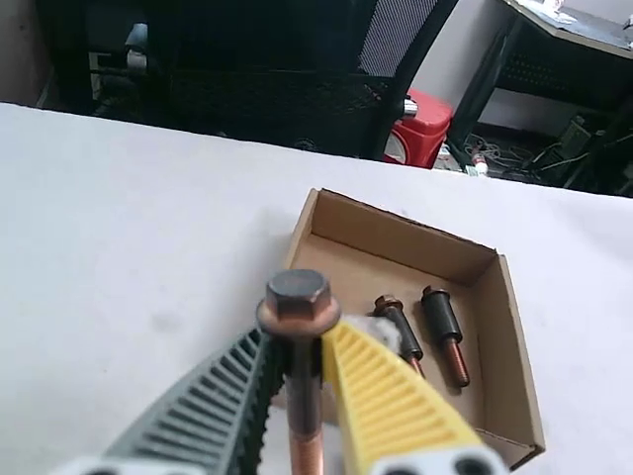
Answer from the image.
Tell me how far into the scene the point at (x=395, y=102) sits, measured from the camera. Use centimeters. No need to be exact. 80
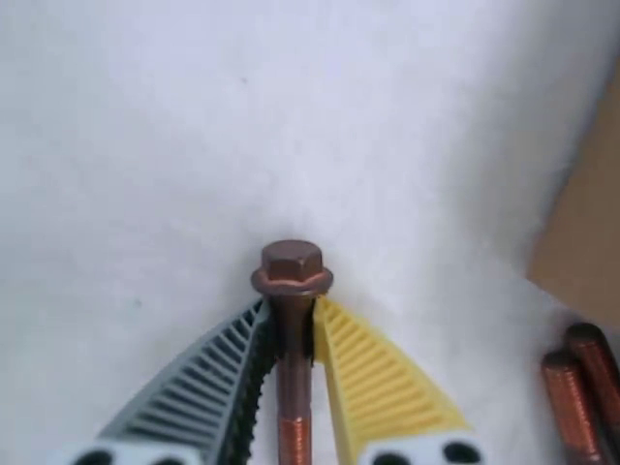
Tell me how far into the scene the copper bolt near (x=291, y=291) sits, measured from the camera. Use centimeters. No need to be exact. 11
